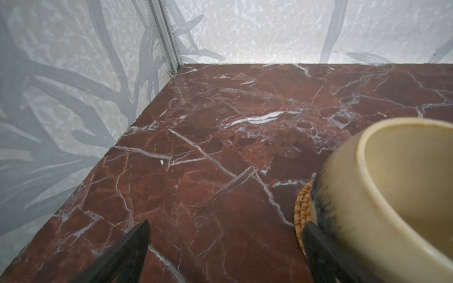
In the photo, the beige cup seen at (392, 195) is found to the right of the gripper.
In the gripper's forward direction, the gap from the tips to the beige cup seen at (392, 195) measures 3.5 cm.
